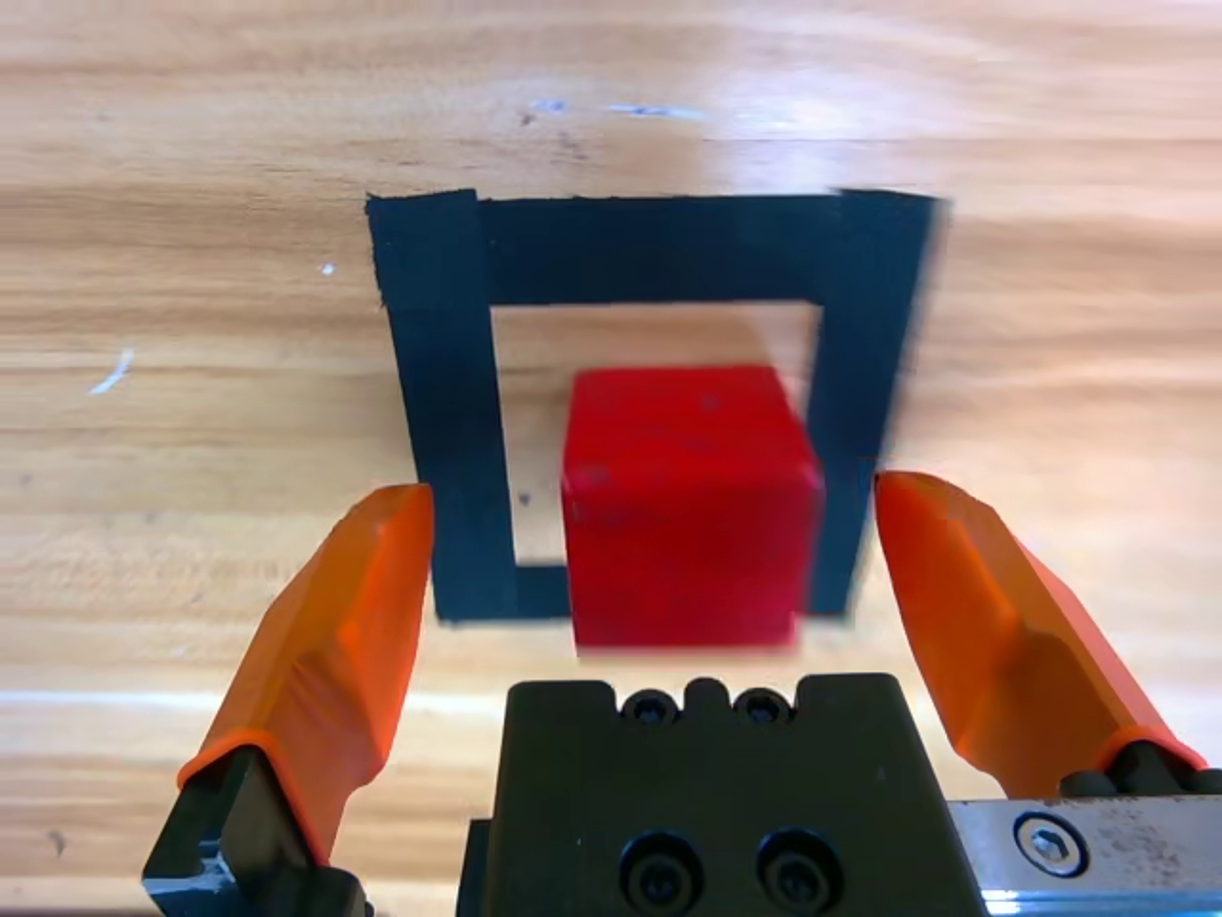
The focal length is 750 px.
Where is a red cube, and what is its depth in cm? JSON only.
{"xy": [694, 476], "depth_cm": 11.2}
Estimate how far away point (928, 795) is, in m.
0.068
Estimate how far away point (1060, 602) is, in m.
0.098
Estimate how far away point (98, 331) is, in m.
0.147
